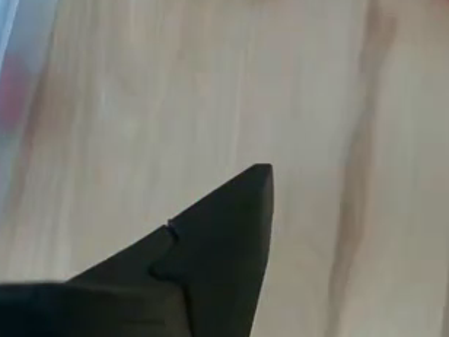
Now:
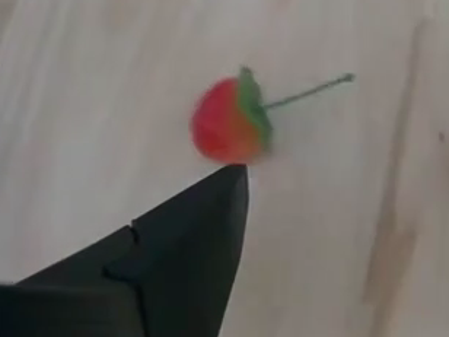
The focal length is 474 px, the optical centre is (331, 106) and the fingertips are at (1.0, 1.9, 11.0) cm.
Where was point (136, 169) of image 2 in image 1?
[184, 0]
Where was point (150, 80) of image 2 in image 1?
out of view
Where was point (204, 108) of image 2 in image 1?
out of view
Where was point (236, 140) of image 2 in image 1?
out of view
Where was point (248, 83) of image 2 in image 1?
out of view
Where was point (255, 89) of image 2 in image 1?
out of view
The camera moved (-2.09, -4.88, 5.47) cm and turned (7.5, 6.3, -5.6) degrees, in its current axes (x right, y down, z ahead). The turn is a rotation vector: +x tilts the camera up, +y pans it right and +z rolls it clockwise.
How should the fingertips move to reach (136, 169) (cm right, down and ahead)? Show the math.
Same point in image 1: (184, 0)
Lens distortion: small
Without the rotation = (184, 0) rotated by (-7.5, -6.3, 5.6) degrees = (137, 44)
Parallax in y = 44 − 169 = -125 px
Pixels from centre = 44 − 106 = -62 px
Depth = (focal length × move down − pixels from centre × move ahead) ÷ parallax = (474 × (-4.88) − (-62) × 5.47) ÷ (-125) = (-2313.12 − (-339.14)) ÷ (-125) = -1973.98 ÷ (-125) = 15.8 cm
Right of the camera = (x − centre x) × depth ÷ focal length = (136 − 331) × 15.8 ÷ 474 = -6.5 cm
Down from the camera = (y − centre y) × depth ÷ focal length = (169 − 106) × 15.8 ÷ 474 = 2.1 cm
Offset = (right, down, depth) − fingertips = (-6.5, 2.1, 15.8) − (1.0, 1.9, 11.0) = (-7.5, 0.2, 4.8) cm
Between the fingers? no
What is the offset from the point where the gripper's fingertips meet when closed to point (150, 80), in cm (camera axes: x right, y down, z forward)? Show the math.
Same point in image 1: out of view, so can't triangulate
Depth by eye ≈ 16.2 cm
Right of the camera = (x − centre x) × depth ÷ focal length = (150 − 331) × 16.2 ÷ 474 = -6.2 cm
Down from the camera = (y − centre y) × depth ÷ focal length = (80 − 106) × 16.2 ÷ 474 = -0.9 cm
Offset = (right, down, depth) − fingertips = (-6.2, -0.9, 16.2) − (1.0, 1.9, 11.0) = (-7.2, -2.8, 5.2) cm
Between the fingers? no
